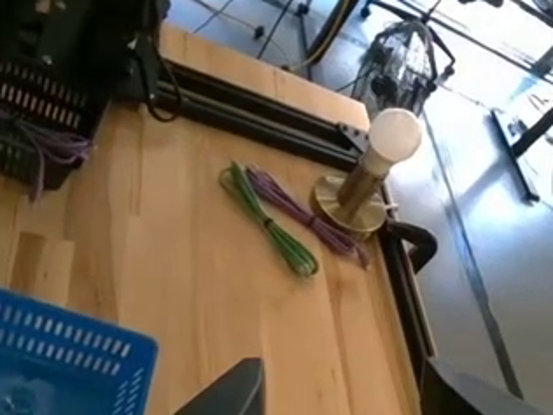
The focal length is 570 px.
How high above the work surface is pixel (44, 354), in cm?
Measured up from the work surface, pixel (44, 354) is at 1.5 centimetres.
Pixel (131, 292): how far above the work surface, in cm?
Relative to the work surface, the height of pixel (131, 292) is 0.0 centimetres.
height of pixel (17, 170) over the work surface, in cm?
Relative to the work surface, the height of pixel (17, 170) is 1.6 centimetres.
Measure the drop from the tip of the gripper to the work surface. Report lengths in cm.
The fingertips are 34.4 centimetres off the work surface.
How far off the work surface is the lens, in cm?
The camera is 42.5 centimetres above the work surface.
